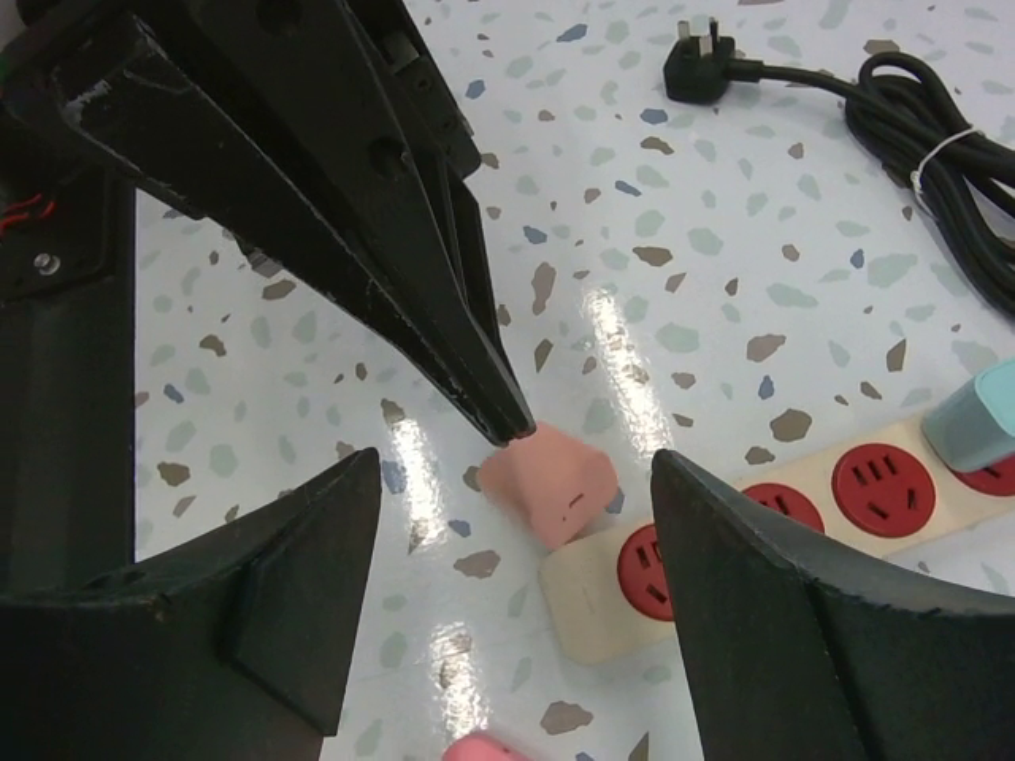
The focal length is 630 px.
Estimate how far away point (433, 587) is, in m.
0.28
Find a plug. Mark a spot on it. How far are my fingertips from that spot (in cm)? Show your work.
Where the fingertips would meet: at (514, 465), depth ≈ 14.9 cm
Plug: at (695, 70), depth ≈ 34.3 cm
Ahead = object depth − fingertip depth = 34.3 − 14.9 = 19.4 cm
Right of the fingertips ≈ 9.9 cm
Down from the fingertips ≈ -19.5 cm
Straight-line distance = √(ahead² + right² + down²) = √(19.4² + 9.9² + (-19.5)²) = 29.2 cm
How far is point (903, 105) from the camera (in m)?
0.33
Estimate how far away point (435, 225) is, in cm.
14.1
